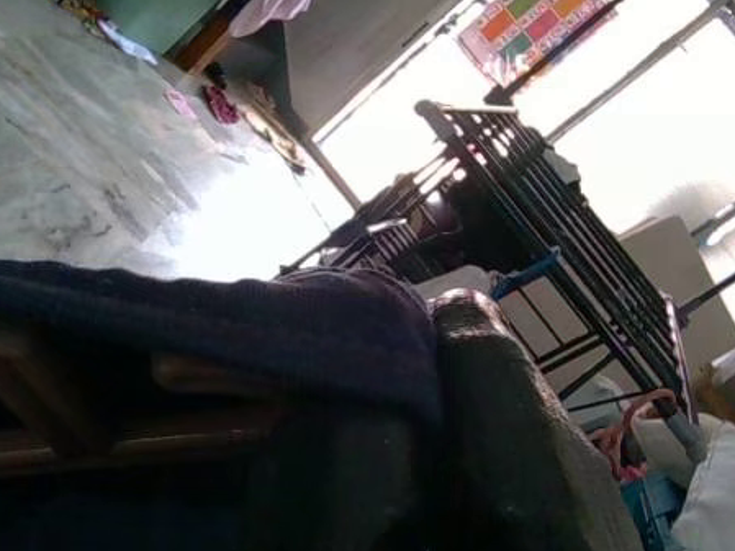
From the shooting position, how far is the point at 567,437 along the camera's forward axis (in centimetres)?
6.6

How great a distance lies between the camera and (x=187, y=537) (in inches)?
4.03

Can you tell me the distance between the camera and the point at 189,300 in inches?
2.78

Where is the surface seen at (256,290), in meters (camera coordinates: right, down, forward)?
(-0.012, 0.002, 0.071)

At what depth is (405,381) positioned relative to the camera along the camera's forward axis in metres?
0.066

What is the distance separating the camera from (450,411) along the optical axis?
0.067 metres

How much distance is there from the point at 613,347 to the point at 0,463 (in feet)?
2.851

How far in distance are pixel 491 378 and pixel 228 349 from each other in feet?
0.090

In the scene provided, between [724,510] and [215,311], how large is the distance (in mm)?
1352

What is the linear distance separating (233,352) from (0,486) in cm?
7.4

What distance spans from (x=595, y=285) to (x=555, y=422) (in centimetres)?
101.1

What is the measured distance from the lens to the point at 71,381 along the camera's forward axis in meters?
0.082

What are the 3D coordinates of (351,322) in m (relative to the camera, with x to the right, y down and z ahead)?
(-0.002, 0.005, 0.069)

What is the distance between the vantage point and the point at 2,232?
129.4 cm

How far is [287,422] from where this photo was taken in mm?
64

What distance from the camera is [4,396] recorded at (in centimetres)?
7.7

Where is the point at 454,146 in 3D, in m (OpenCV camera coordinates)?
(0.115, -0.172, 0.889)
